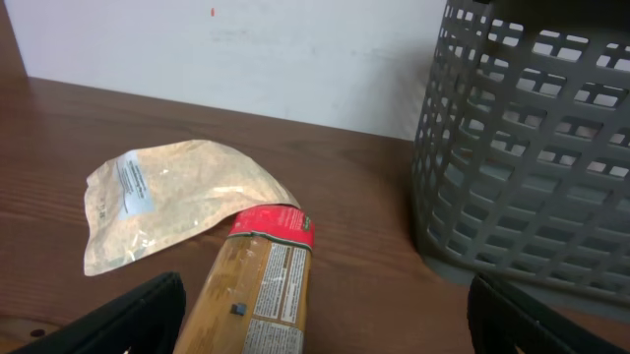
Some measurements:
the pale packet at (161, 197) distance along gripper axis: 21 centimetres
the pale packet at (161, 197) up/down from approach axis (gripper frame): down: 9 centimetres
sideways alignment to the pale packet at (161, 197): left: 16 centimetres
